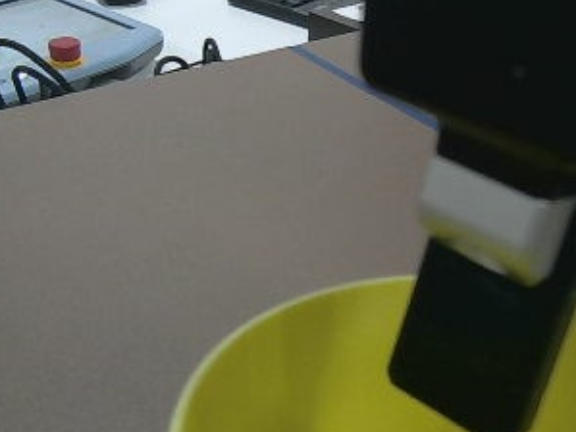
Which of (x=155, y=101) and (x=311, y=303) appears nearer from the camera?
(x=311, y=303)

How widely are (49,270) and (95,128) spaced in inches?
6.13

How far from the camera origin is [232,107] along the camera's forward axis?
0.622 m

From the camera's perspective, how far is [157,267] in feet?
1.504

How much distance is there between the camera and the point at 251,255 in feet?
1.543

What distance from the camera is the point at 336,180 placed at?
1.772ft

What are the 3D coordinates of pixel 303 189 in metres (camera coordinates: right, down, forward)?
(0.009, -0.015, 0.528)

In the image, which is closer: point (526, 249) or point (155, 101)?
point (526, 249)

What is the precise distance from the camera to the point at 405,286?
154 mm

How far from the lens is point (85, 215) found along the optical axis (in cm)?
49.9

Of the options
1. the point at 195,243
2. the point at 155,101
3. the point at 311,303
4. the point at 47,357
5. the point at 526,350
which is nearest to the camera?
the point at 526,350

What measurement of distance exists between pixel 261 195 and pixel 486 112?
425 millimetres

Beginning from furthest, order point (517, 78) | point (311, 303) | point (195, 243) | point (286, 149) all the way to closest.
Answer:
1. point (286, 149)
2. point (195, 243)
3. point (311, 303)
4. point (517, 78)

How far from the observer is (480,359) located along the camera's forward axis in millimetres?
132

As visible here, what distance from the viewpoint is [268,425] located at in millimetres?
147

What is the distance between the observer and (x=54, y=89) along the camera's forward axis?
26.53 inches

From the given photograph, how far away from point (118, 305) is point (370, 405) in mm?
293

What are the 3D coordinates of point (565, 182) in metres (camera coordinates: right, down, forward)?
(0.034, -0.004, 0.108)

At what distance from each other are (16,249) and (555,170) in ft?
1.322

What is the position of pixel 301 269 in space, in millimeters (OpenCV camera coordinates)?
(7, 27, 460)

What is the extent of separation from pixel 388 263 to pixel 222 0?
0.739m

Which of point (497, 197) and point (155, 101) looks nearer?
point (497, 197)

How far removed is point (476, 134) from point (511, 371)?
4.4cm
